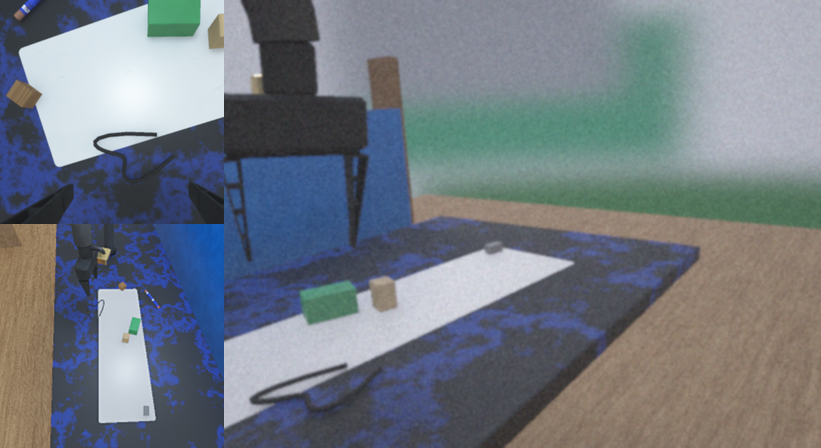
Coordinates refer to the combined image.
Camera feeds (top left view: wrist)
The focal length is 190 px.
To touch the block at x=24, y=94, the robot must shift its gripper 0.165 metres left, 0.092 metres up and 0.144 metres forward.
